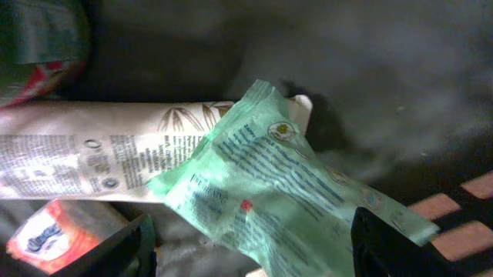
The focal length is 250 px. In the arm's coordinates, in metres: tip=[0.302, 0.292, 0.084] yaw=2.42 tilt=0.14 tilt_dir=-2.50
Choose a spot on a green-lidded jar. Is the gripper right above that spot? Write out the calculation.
Green-lidded jar: pixel (43, 24)
Where the gripper would land: (244, 203)
Offset right in the picture ≈ -0.078 m
Offset up in the picture ≈ 0.074 m
Picture right, in the arm's axes = (cos(yaw), sin(yaw)) = (cos(2.42), sin(2.42)) = (-0.751, 0.661)
Picture up, in the arm's axes = (-sin(yaw), cos(yaw)) = (-0.661, -0.751)
Move = offset right × picture right + offset up × picture up = -0.078 × (-0.751, 0.661) + 0.074 × (-0.661, -0.751) = (0.010, -0.107) m
New position = tip + move = (0.302, 0.292) + (0.010, -0.107) = (0.312, 0.185) m
Length of the move = √(0.010² + (-0.107)²) = 0.107 m
Lined up (within 0.02 m)? 0.107 ≥ 0.02, so no
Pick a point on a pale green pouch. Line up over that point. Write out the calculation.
Pale green pouch: pixel (254, 191)
Where the gripper would land: (244, 203)
Offset right in the picture ≈ 0.005 m
Offset up in the picture ≈ 0.004 m
Picture right, in the arm's axes = (cos(yaw), sin(yaw)) = (cos(2.42), sin(2.42)) = (-0.751, 0.661)
Picture up, in the arm's axes = (-sin(yaw), cos(yaw)) = (-0.661, -0.751)
Move = offset right × picture right + offset up × picture up = 0.005 × (-0.751, 0.661) + 0.004 × (-0.661, -0.751) = (-0.006, 0.000) m
New position = tip + move = (0.302, 0.292) + (-0.006, 0.000) = (0.296, 0.292) m
Length of the move = √((-0.006)² + 0.000²) = 0.006 m
Lined up before moving (within 0.02 m)? 0.006 < 0.02, so yes
